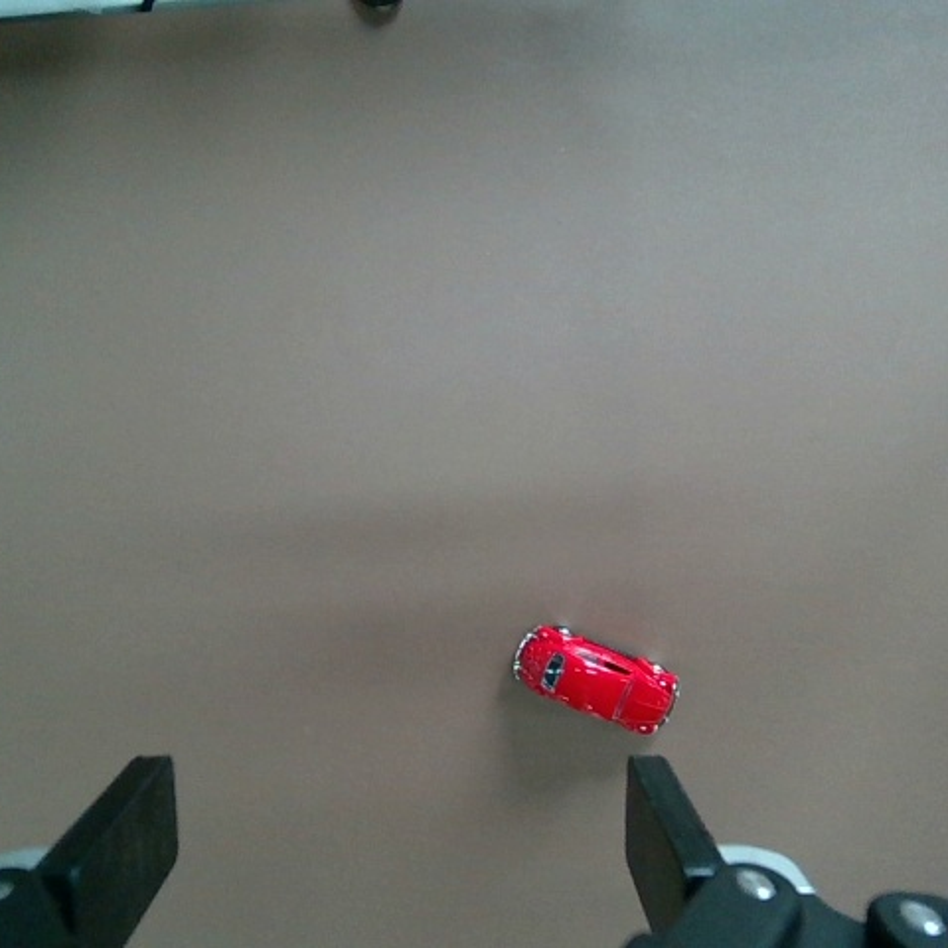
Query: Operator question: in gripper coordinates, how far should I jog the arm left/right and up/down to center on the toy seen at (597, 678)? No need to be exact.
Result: Right by 106 mm; down by 95 mm.
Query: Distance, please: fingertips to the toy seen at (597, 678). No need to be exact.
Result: 358 mm.
